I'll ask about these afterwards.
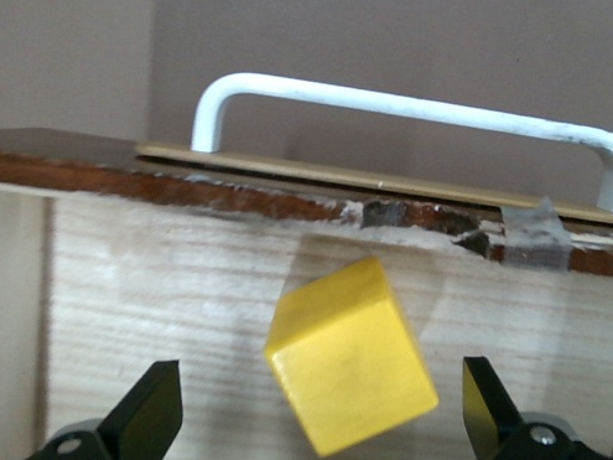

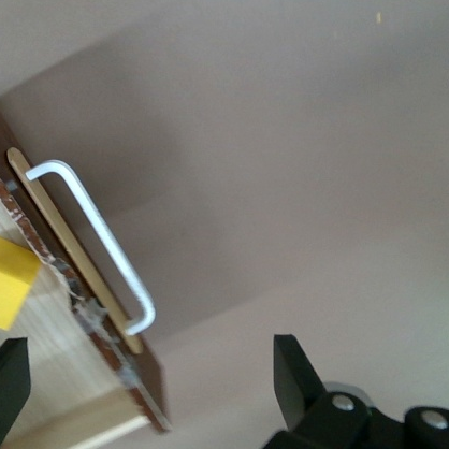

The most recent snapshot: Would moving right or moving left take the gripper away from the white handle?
Right.
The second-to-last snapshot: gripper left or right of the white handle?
Left.
